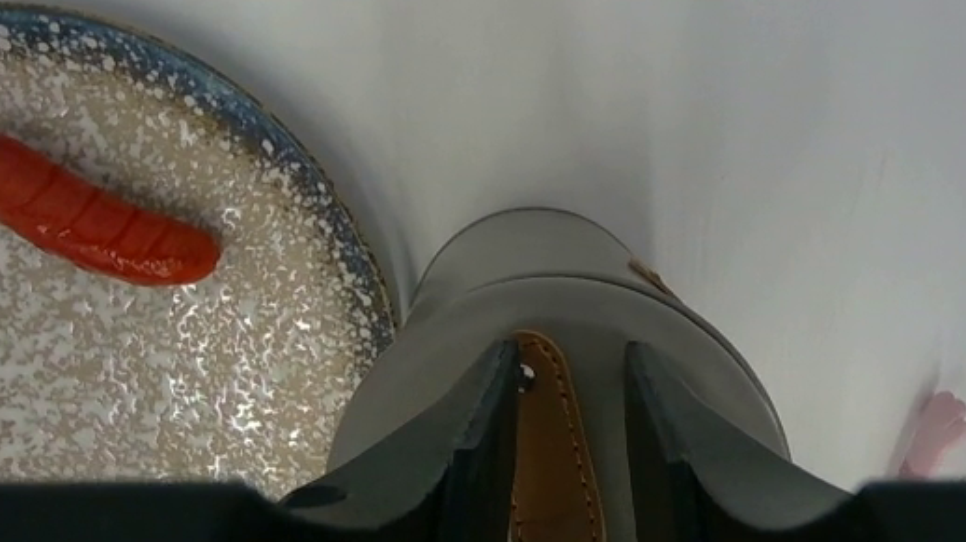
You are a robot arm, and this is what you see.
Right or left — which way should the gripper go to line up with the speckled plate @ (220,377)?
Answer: Left.
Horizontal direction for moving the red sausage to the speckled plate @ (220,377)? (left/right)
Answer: Right.
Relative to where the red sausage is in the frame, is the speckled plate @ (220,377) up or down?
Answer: Down.
